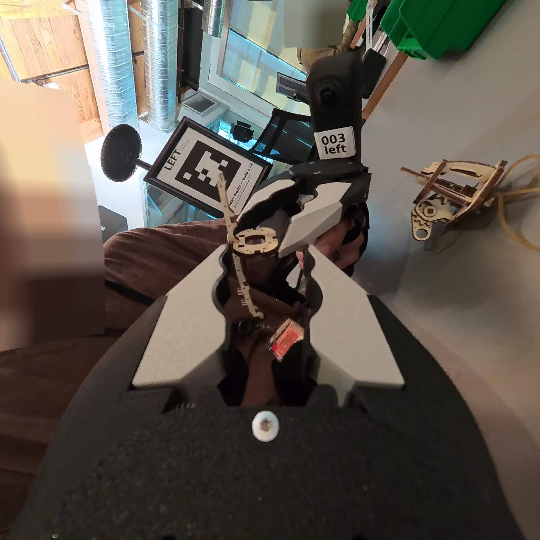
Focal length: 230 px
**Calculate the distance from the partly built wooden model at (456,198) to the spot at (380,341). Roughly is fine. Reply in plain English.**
The estimated distance from the spot at (380,341) to the partly built wooden model at (456,198) is 14 cm.

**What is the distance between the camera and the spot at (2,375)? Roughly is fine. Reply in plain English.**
The z-distance from the camera to the spot at (2,375) is 27 cm.

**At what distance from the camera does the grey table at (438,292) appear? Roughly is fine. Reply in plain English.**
The distance from the camera to the grey table at (438,292) is 17 cm.

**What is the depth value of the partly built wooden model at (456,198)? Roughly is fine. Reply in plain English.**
From where the picture was taken, the partly built wooden model at (456,198) is about 15 cm away.

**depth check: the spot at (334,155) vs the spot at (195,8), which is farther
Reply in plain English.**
Between the spot at (334,155) and the spot at (195,8), the greater distance from the camera belongs to the spot at (195,8).

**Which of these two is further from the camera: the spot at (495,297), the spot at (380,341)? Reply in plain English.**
Between the spot at (495,297) and the spot at (380,341), the one lying at greater depth is the spot at (495,297).

